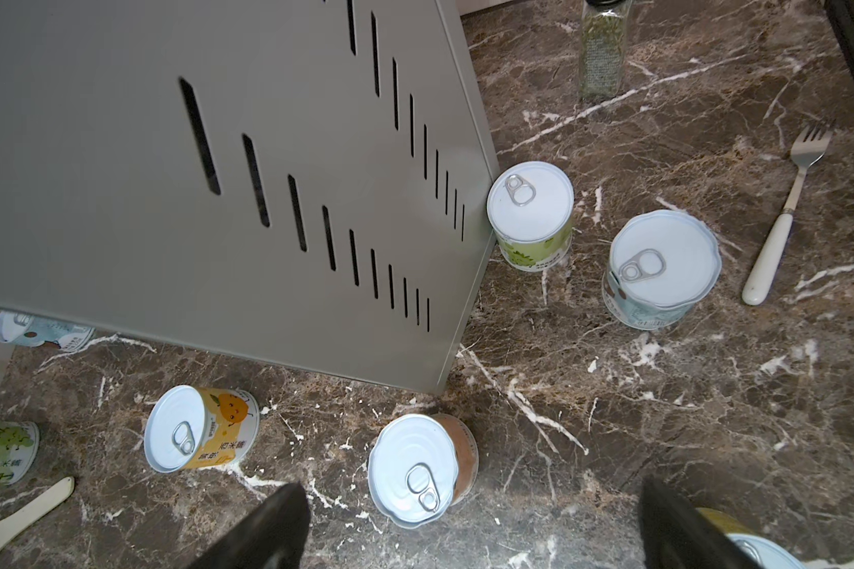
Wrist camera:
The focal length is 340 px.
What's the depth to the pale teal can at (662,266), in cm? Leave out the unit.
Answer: 25.6
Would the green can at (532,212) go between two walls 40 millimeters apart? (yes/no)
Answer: no
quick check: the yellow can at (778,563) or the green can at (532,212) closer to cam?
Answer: yellow can
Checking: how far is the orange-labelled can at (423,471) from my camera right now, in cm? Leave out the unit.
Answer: 26.0
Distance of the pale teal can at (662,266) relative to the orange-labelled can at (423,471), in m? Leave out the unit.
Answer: 0.230
